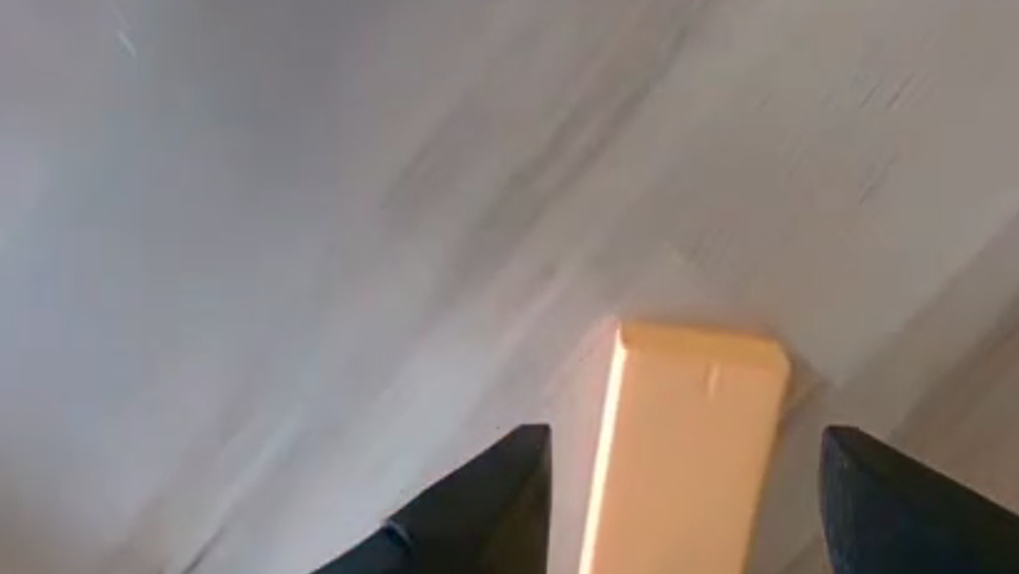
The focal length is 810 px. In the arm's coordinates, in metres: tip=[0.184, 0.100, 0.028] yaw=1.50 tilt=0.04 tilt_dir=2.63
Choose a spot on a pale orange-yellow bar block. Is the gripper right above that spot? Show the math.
Pale orange-yellow bar block: pixel (695, 378)
Where the gripper would land: (682, 385)
Gap right in the picture: about 0.003 m
Gap up in the picture: about 0.001 m
Picture right, in the arm's axes = (cos(yaw), sin(yaw)) = (cos(1.50), sin(1.50)) = (0.071, 0.997)
Picture up, in the arm's axes = (-sin(yaw), cos(yaw)) = (-0.997, 0.071)
Move = gap right * picture right + gap up * picture up = 0.003 * (0.071, 0.997) + 0.001 * (-0.997, 0.071) = (-0.001, 0.003) m
Target = tip + move = (0.184, 0.100) + (-0.001, 0.003) = (0.183, 0.103) m
Distance to move = sqrt((-0.001)^2 + 0.003^2) = 0.003 m
Lined up (within 0.02 m)? 0.003 < 0.02, so yes
